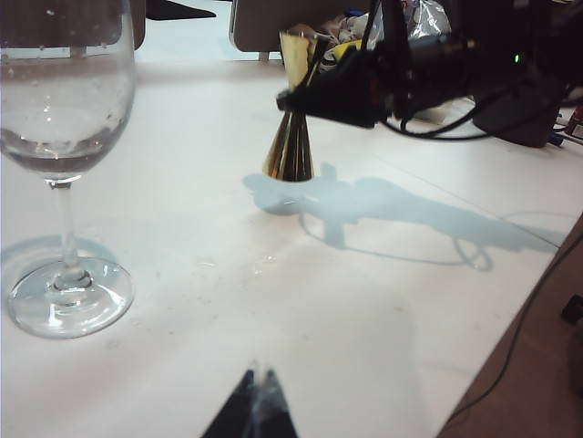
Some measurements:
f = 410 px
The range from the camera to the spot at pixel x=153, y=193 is 39.5cm.
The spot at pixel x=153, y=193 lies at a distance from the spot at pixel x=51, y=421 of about 22.7cm.
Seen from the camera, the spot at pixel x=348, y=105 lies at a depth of 33.2cm.
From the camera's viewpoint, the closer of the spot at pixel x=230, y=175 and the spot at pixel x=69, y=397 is the spot at pixel x=69, y=397.
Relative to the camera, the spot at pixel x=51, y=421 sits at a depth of 20.6cm.
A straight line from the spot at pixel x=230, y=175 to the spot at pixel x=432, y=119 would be 49.8cm long.
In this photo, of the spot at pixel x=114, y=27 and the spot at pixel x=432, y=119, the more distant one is the spot at pixel x=432, y=119.
